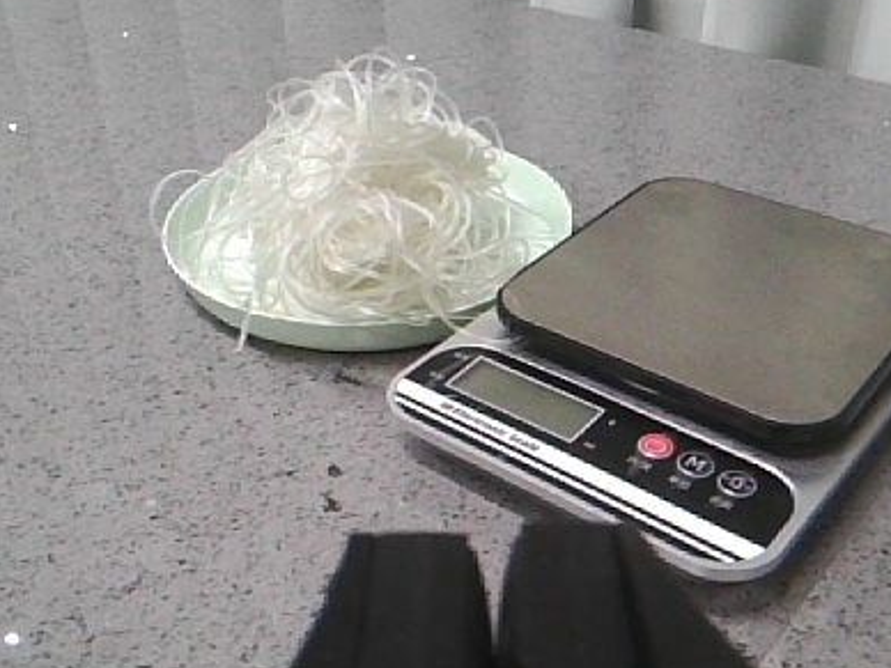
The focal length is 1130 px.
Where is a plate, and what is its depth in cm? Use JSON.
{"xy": [531, 187], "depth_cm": 54.2}
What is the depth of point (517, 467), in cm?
36.9
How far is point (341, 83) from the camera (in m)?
0.487
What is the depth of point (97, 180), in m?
0.583
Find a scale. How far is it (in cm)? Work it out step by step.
Position in the image: (685, 375)
Edge pixels: (526, 268), (875, 442)
Size in the image = sqrt((875 - 526)^2 + (442 - 268)^2) = 390 px
Physical size: about 14.2 cm
Distance = focal length * physical size / size in the image = 1130 * 14.2 / 390 = 41.1 cm
